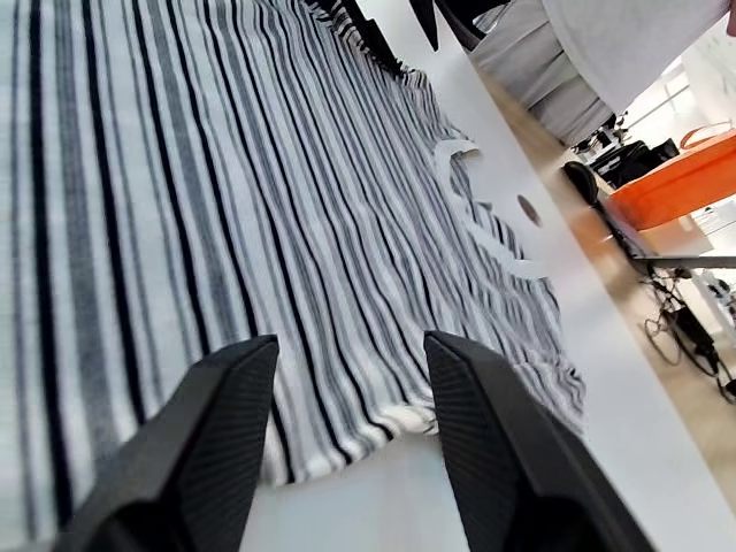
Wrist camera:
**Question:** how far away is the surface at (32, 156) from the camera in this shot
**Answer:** around 11.8 centimetres

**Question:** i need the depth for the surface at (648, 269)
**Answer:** around 66.4 centimetres

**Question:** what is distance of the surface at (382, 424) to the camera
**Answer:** around 14.8 centimetres

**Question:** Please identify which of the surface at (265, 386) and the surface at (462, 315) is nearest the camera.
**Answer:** the surface at (265, 386)

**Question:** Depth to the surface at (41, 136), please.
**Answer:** around 12.3 centimetres

